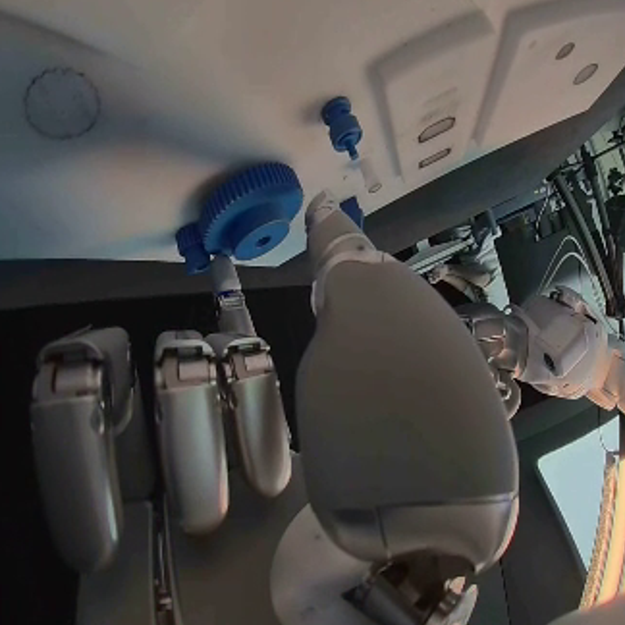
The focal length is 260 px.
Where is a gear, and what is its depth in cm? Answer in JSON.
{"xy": [251, 207], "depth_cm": 12.4}
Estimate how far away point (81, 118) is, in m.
0.054
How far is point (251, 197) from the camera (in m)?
0.119
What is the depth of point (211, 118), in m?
0.081
